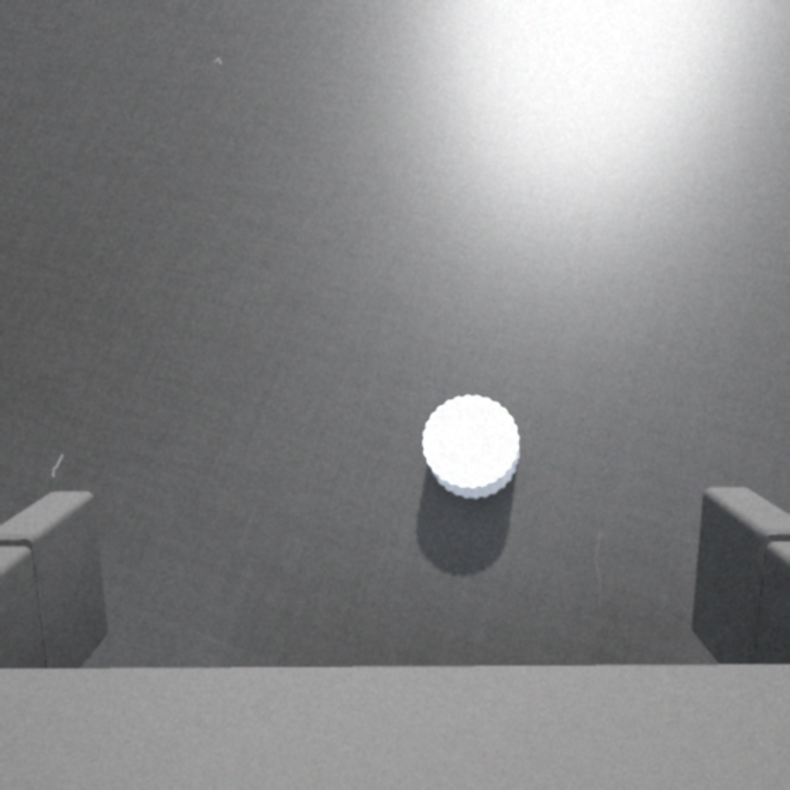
**Question:** To line the hand up with pixel (380, 378), how far left or right, and how far up or down?
**Answer:** 5 millimetres left, then 18 millimetres up

**Question:** Relative to the gripper, where exactly is the cap: left/right, above/below, ahead/behind?
**Answer:** 16 millimetres right, then 8 millimetres up, then 42 millimetres forward

**Question:** Alignment to pixel (473, 423), two components please: lateral and vertical.
**Answer:** 17 millimetres right, then 12 millimetres up

**Question:** Please report the distance between the fingertips and pixel (426, 131).
**Answer:** Around 136 millimetres

**Question:** How far ahead of your fingertips is pixel (473, 423), counting only the way the gripper faces?
**Answer:** Around 45 millimetres

**Question:** Quick check: fingertips to pixel (380, 378), along the approach axis, how far?
**Answer:** Around 68 millimetres

